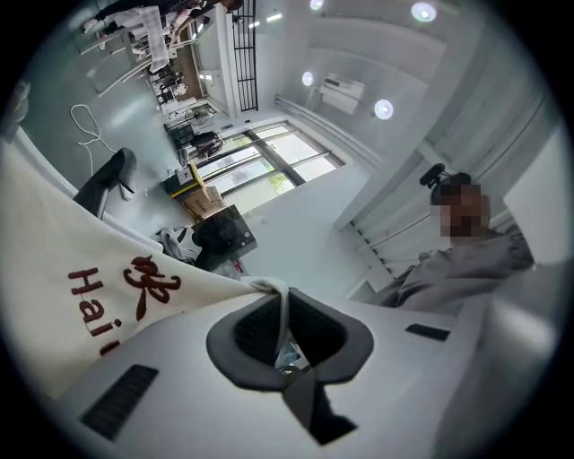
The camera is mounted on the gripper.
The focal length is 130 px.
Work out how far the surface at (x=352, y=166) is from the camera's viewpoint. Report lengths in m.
about 3.443 metres
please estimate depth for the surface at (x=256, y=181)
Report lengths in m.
about 3.360 metres
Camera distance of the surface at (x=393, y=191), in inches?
about 59.9 inches
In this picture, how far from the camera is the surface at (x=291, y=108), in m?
about 4.482 metres
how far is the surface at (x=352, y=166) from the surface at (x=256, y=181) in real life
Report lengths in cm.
about 273.8 centimetres
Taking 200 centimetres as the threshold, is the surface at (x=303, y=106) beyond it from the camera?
yes
